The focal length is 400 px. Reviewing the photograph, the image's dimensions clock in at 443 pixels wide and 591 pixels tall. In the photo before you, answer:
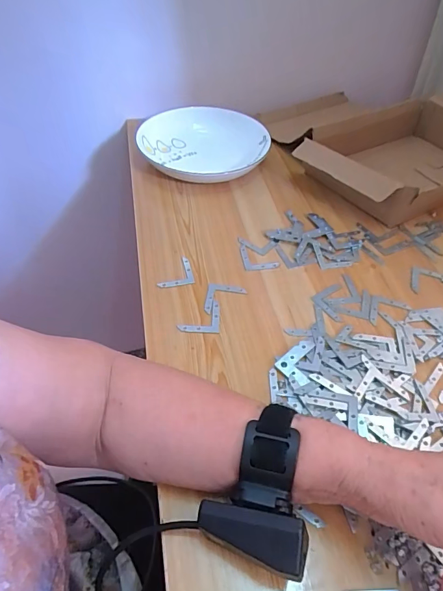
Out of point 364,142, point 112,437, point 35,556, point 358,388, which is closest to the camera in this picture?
point 35,556

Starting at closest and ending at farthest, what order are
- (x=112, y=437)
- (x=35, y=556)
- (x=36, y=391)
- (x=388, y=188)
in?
(x=35, y=556), (x=36, y=391), (x=112, y=437), (x=388, y=188)

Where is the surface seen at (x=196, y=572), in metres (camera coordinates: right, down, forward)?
(-0.017, 0.189, 0.271)

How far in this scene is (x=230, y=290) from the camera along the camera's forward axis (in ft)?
1.459

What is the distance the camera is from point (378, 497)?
0.766 ft

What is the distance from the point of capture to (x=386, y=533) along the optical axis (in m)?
0.284

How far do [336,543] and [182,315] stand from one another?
0.240 metres

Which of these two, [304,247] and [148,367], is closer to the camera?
[148,367]

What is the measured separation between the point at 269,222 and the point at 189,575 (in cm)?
40.1

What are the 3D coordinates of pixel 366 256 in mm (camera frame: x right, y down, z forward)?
(183, -50, 501)

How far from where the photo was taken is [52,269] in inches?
29.99

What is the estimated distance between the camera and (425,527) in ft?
0.716

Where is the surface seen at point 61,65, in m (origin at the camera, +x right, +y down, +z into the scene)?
(-0.372, -0.533, 0.920)

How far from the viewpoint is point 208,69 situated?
703 mm

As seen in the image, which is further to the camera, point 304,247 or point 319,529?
point 304,247

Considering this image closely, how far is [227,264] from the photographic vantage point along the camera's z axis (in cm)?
47.4

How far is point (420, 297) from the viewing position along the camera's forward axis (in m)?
0.456

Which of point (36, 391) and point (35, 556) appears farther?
point (36, 391)

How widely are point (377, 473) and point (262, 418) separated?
0.078m

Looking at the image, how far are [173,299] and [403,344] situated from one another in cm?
24.3

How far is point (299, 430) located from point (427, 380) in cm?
18.3

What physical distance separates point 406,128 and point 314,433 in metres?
0.685

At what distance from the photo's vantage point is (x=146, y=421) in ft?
0.908
